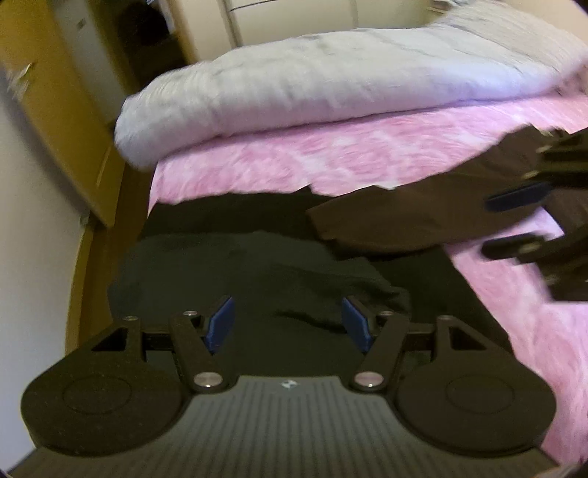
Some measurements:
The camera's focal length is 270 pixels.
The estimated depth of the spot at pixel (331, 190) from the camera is 0.383 m.
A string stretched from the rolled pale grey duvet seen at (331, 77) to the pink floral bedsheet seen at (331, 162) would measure 0.171 m.
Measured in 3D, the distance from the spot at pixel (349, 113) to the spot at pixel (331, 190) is 0.186 m.
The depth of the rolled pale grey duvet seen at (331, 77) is 0.426 m.
